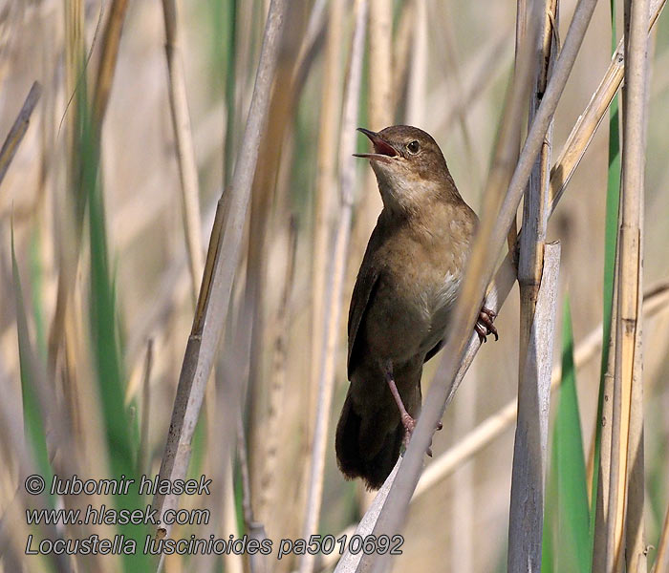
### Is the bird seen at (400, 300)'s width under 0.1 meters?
yes

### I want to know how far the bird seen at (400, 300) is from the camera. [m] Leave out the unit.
0.475

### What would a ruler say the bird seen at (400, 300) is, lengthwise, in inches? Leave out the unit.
5.1

